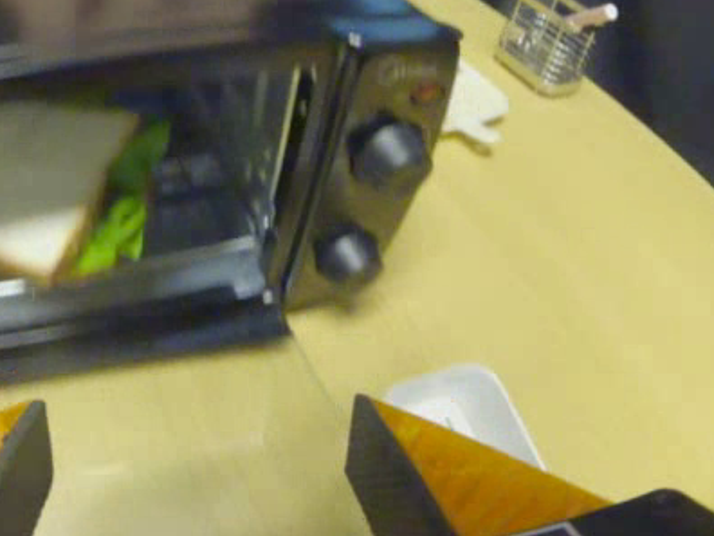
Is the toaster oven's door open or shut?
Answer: Open
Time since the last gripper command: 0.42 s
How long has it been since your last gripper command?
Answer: 0.42 s
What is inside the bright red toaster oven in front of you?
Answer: The toaster oven is black, not red; it holds bread with something green and leafy.
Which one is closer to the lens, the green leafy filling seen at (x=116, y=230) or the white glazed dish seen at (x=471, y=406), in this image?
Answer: The green leafy filling.
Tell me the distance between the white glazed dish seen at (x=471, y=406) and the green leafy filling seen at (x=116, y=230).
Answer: 20.2 cm.
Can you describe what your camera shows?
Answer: A black toaster oven with bread and green leaves inside sits on a pale yellowish tabletop, with a white dish, a small wire basket and a white object nearby, and orange-and-black gripper fingers in the foreground.
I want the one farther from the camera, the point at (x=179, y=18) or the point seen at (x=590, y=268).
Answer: The point seen at (x=590, y=268).
